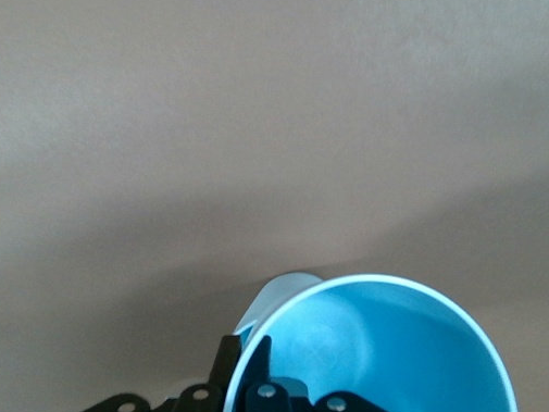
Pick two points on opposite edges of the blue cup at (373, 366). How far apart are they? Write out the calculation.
True size ≈ 8.5 cm
Endpoints: (237, 366), (504, 367)
Apparent size = √((504 − 237)² + (367 − 366)²) = 267 px
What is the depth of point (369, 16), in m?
0.24
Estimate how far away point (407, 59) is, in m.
0.24
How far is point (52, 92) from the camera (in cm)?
25.6
